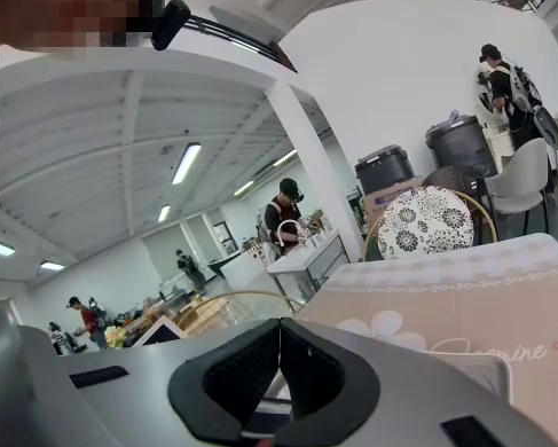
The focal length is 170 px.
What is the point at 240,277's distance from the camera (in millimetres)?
4180

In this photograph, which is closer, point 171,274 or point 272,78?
point 272,78

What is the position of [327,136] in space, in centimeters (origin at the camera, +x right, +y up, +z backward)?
(136.3, 248.0, -461.8)

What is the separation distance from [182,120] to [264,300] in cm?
299.1

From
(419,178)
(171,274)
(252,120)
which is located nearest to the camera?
(419,178)

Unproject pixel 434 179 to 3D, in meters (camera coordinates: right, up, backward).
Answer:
(1.303, 0.392, -1.152)

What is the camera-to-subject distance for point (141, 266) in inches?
153.45

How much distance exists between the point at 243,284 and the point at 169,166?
312.8cm

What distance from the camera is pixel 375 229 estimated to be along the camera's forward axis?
75.6 centimetres

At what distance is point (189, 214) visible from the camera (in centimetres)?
449.9

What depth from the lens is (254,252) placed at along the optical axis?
4373mm

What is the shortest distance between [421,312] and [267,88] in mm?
2386

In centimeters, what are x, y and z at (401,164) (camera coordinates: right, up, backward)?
(118.8, 59.1, -145.3)

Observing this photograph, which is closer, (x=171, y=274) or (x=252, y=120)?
(x=252, y=120)

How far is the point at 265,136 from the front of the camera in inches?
140.39

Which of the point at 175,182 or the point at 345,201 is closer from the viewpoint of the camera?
the point at 345,201

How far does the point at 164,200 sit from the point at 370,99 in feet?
14.758

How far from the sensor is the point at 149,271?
3993 mm

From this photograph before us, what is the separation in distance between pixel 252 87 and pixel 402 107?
1927 millimetres

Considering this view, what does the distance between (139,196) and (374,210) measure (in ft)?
12.952

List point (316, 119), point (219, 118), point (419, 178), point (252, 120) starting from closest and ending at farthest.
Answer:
1. point (419, 178)
2. point (219, 118)
3. point (252, 120)
4. point (316, 119)

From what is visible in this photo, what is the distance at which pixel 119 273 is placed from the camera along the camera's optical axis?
11.482 ft

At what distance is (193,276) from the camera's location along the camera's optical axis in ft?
14.430
